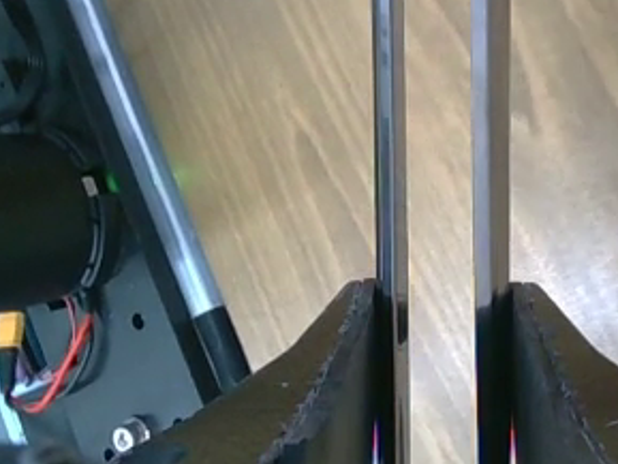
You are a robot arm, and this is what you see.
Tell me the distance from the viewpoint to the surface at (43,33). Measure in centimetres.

Its depth is about 32.7 cm.

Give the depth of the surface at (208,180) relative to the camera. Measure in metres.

I'd say 0.298 m.

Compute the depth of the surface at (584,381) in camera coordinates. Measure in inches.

That's 3.6 in.

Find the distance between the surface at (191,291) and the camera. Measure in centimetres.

Its depth is about 30.6 cm.

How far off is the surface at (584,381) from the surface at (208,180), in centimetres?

My estimate is 21.9 cm.

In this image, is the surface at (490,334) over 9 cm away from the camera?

yes

